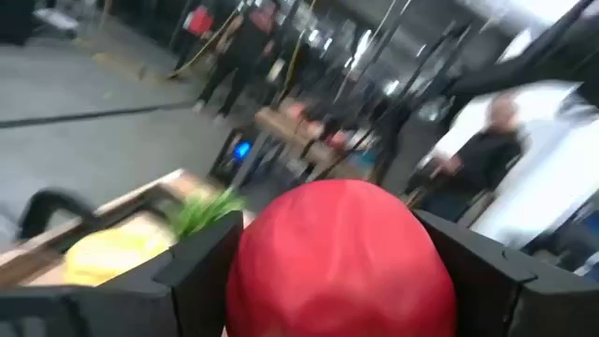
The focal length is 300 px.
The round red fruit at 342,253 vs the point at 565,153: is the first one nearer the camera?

yes

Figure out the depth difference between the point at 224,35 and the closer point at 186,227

about 348 centimetres

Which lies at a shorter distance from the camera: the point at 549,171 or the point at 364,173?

the point at 364,173

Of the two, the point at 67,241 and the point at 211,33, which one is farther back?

the point at 211,33

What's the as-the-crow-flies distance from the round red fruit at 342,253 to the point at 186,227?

about 38 centimetres

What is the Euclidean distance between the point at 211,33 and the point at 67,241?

about 406 centimetres

